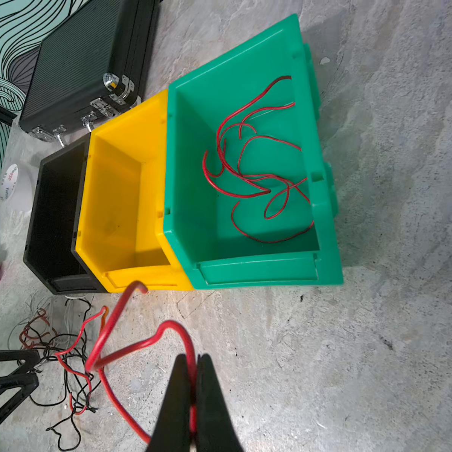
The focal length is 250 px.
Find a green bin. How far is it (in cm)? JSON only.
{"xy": [298, 256], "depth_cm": 17.7}
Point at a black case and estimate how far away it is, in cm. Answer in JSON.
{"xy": [92, 61], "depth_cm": 38.7}
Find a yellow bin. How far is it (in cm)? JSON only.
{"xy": [122, 245], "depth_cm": 31.2}
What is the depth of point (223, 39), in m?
0.332
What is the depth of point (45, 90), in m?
0.469
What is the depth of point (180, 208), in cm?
21.4
